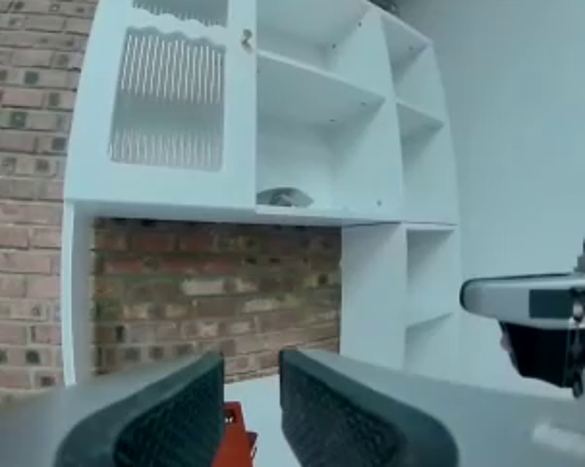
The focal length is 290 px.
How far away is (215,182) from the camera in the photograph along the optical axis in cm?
44.8

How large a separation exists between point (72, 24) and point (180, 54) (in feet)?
1.650

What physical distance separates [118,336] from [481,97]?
4.898ft

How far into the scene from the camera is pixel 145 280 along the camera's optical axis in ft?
2.208

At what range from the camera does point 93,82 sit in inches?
13.43

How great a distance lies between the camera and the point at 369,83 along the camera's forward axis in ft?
2.520

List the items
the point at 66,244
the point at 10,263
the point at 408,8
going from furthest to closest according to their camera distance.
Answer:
the point at 408,8 → the point at 10,263 → the point at 66,244

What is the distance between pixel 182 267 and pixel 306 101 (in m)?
0.548

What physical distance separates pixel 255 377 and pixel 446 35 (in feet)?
5.168

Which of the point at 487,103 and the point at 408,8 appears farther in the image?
the point at 408,8

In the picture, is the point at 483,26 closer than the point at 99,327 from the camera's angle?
No

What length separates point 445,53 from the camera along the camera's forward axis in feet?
3.706

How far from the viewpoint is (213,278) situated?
30.31 inches

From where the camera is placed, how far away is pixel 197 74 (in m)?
0.442

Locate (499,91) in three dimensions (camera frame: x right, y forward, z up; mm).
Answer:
(822, 966, 522)

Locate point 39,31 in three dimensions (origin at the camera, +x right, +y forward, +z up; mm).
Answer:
(-670, 495, 545)

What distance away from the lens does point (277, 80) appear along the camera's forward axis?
615 mm

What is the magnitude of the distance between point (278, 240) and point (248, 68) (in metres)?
0.516

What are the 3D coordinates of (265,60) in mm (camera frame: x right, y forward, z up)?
(-47, 536, 355)

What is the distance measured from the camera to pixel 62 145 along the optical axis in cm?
56.0

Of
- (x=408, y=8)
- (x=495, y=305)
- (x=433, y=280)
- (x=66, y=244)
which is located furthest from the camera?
(x=408, y=8)

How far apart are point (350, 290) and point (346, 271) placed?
0.058 meters

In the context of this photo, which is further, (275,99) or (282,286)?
(282,286)
